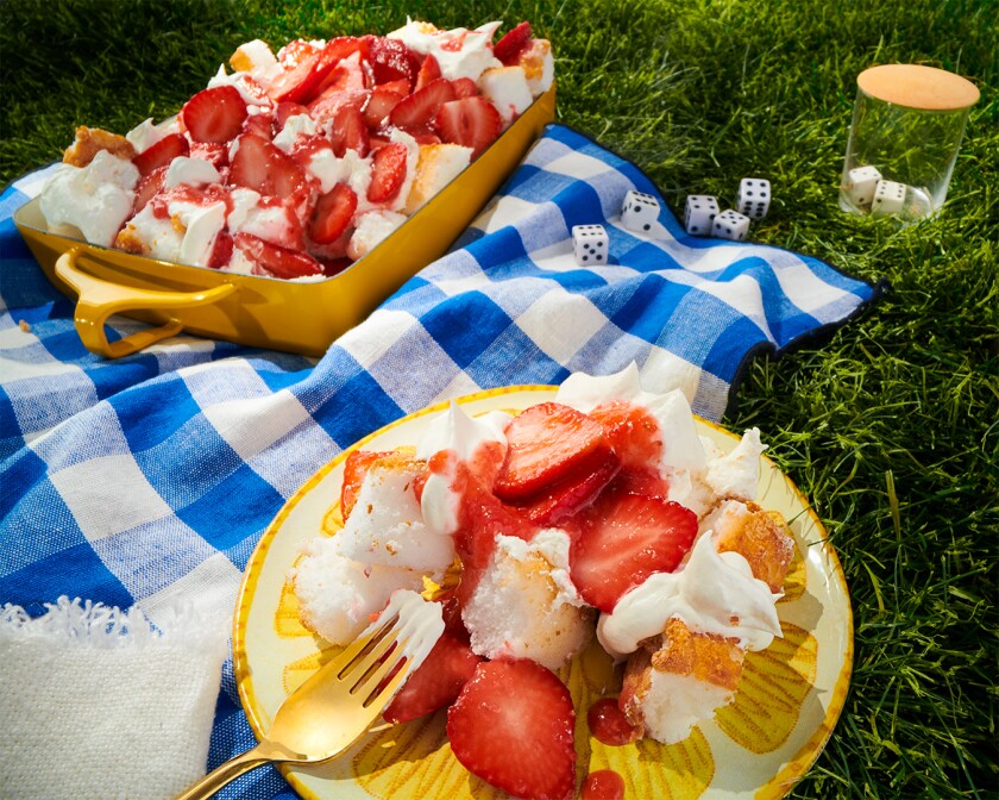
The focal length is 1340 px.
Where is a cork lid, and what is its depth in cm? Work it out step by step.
Position in the image: (918, 87)
Edge pixels: (856, 79), (980, 95)
Size in pixels = sqrt((980 - 856)**2 + (95 - 79)**2) = 125 px
True size ~ 7.3 cm
Depth = focal length * true size / size in pixels = 1340 * 7.3 / 125 = 78.3 cm
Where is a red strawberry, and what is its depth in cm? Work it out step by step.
Position in the image: (627, 544)
Edge pixels: (572, 580), (684, 507)
Size in pixels = sqrt((684 - 572)**2 + (580 - 507)**2) = 134 px
True size ~ 5.1 cm
Depth = focal length * true size / size in pixels = 1340 * 5.1 / 134 = 51.0 cm
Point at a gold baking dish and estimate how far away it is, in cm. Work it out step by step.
Position in the image: (266, 295)
Edge pixels: (76, 314), (552, 119)
Size in pixels = sqrt((552 - 76)**2 + (314 - 119)**2) = 514 px
True size ~ 26.8 cm
Depth = focal length * true size / size in pixels = 1340 * 26.8 / 514 = 69.9 cm
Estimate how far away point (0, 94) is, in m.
1.001
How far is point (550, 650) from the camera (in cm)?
51.0
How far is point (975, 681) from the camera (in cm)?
55.6
